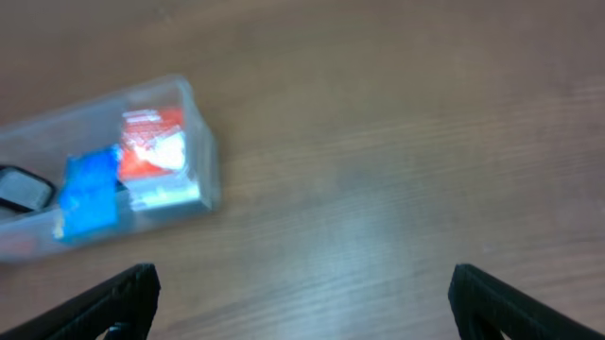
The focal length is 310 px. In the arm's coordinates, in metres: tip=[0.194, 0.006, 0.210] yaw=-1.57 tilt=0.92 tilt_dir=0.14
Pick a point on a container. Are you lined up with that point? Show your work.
Container: pixel (77, 130)
Going straight down, the gripper lands at: (343, 313)
Offset right in the picture ~ -0.318 m
Offset up in the picture ~ 0.204 m
Picture right, in the arm's axes = (cos(yaw), sin(yaw)) = (cos(-1.57), sin(-1.57)) = (0.001, -1.000)
Picture up, in the arm's axes = (-sin(yaw), cos(yaw)) = (1.000, 0.001)
Move = offset right * picture right + offset up * picture up = -0.318 * (0.001, -1.000) + 0.204 * (1.000, 0.001) = (0.204, 0.318) m
New position = tip + move = (0.194, 0.006) + (0.204, 0.318) = (0.398, 0.324) m
Distance to move = sqrt(0.204**2 + 0.318**2) = 0.378 m
Lined up (within 0.02 m)? 0.378 >= 0.02, so no
